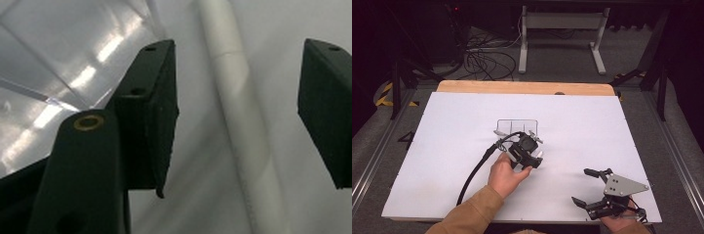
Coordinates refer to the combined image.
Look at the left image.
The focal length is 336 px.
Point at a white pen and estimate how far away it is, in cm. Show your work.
Pixel: (240, 122)
Endpoints: (227, 133), (265, 123)
Span in the image = sqrt((265 - 227)^2 + (133 - 123)^2) = 39 px
True span ≈ 1.4 cm
Distance from the camera = focal length * true span / span in the image = 336 * 1.4 / 39 = 12.1 cm
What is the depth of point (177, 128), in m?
0.126
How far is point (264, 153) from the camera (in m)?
0.113
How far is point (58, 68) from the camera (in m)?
0.130
